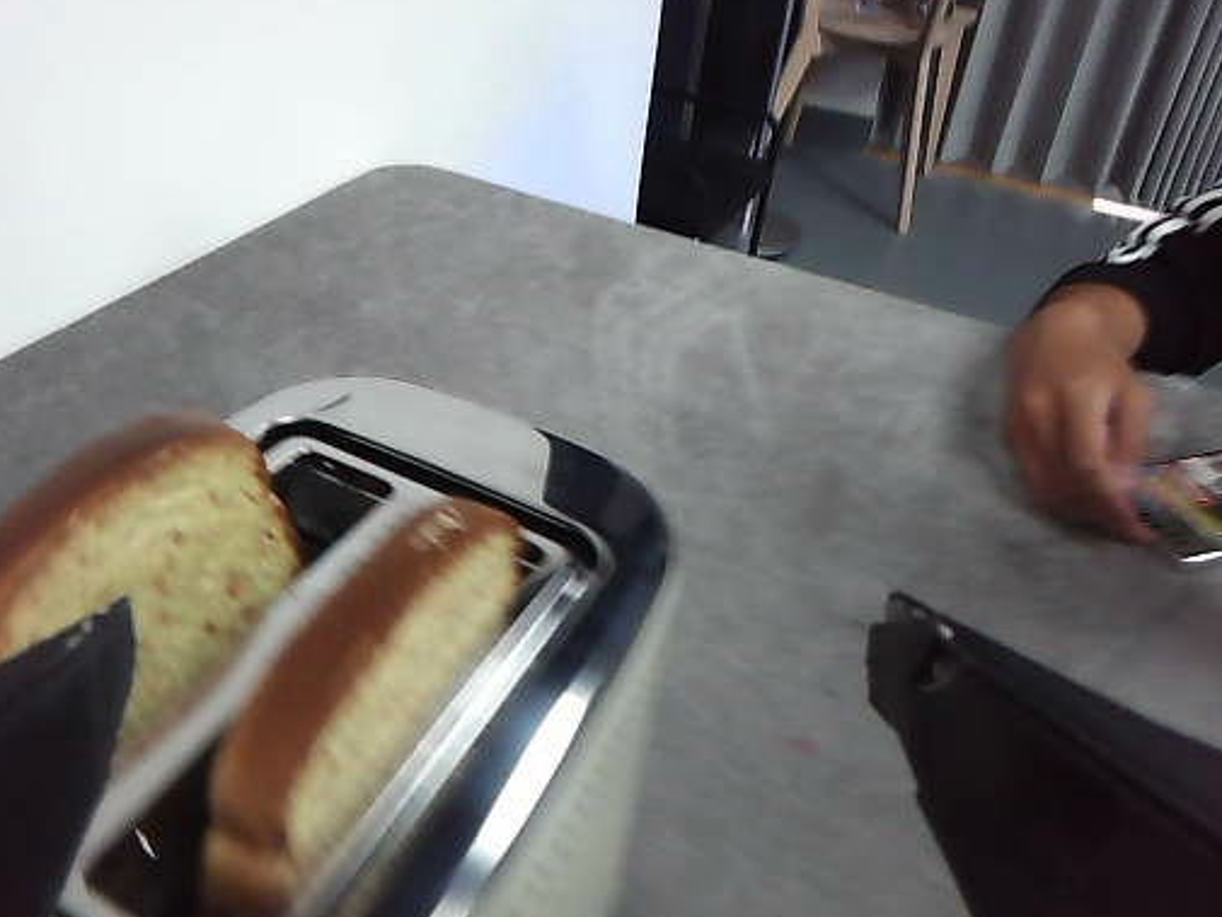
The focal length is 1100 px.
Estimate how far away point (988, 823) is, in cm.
10.8
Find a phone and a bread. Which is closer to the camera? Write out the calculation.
Phone: at (1203, 502), depth ~ 65.4 cm
Bread: at (165, 518), depth ~ 27.8 cm
Comparison: 27.8 < 65.4
Closer to the camera: bread
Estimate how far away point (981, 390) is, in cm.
75.3
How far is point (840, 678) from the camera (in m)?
0.527
